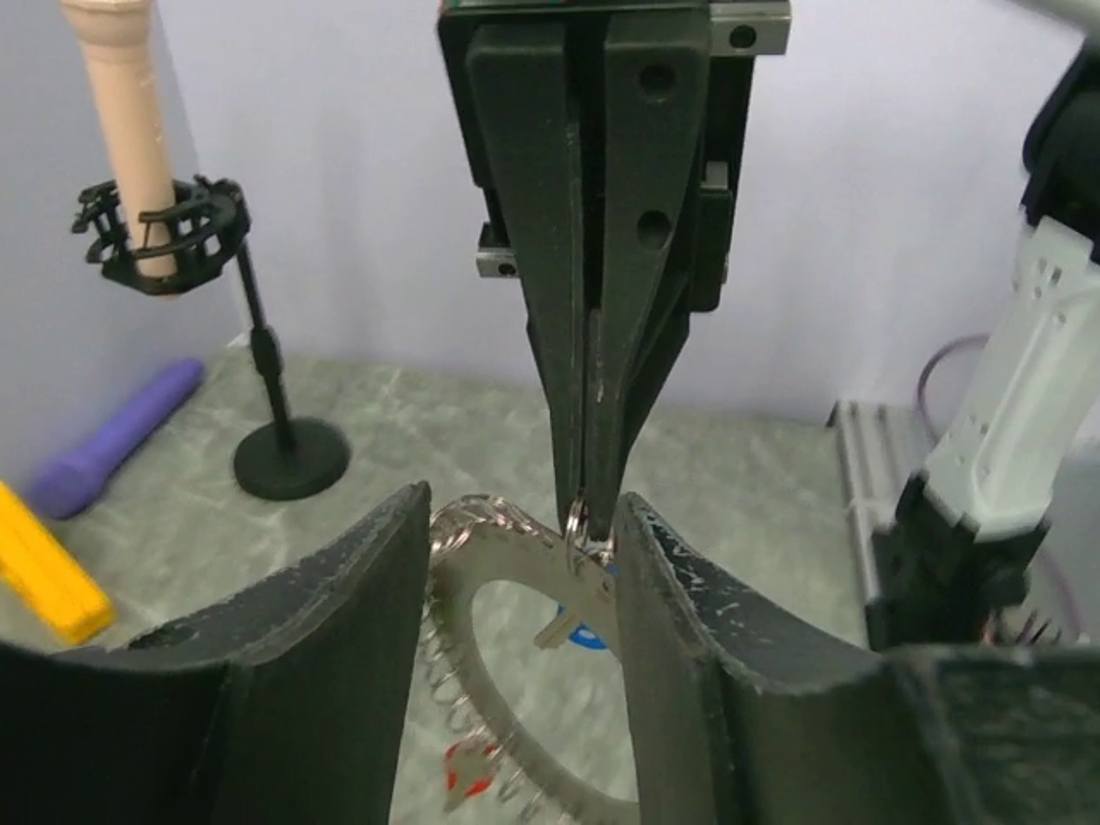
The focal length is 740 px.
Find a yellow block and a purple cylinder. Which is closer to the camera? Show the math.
Yellow block: at (64, 597), depth ≈ 54.1 cm
Purple cylinder: at (69, 482), depth ≈ 64.4 cm
Depths: 54.1 < 64.4
Answer: yellow block
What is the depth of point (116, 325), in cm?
71.1
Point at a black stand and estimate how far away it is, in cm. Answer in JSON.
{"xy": [293, 456], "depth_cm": 71.1}
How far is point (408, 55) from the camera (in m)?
0.68
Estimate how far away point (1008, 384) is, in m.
0.42
